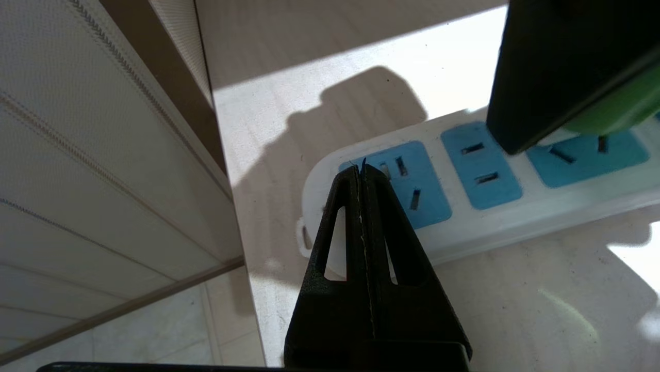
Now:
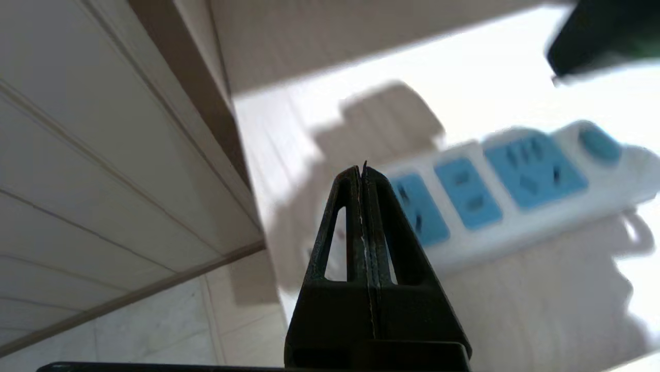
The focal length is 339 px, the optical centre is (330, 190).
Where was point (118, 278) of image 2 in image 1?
[116, 286]
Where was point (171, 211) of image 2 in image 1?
[169, 218]
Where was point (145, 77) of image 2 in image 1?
[137, 81]
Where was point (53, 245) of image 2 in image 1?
[48, 253]
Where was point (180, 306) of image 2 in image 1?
[179, 315]
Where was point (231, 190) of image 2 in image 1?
[230, 196]
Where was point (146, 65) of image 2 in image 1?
[137, 68]
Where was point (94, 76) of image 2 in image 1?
[84, 80]
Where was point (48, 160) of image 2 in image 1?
[39, 167]
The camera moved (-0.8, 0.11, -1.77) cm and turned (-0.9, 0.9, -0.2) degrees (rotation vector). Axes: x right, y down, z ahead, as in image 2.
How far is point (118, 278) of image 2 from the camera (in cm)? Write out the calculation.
Match in image 1: (116, 286)
Lens distortion: small
Without the rotation = (116, 286) rotated by (0.9, -0.9, 0.2) degrees = (109, 280)
Disparity in x = 109 - 118 = -9 px, too small to triangulate
Depth by eye ≈ 78.9 cm
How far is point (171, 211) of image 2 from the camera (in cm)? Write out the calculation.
Match in image 1: (169, 218)
Lens distortion: small
Without the rotation = (169, 218) rotated by (0.9, -0.9, 0.2) degrees = (163, 212)
Disparity in x = 163 - 171 = -8 px, too small to triangulate
Depth by eye ≈ 66.1 cm
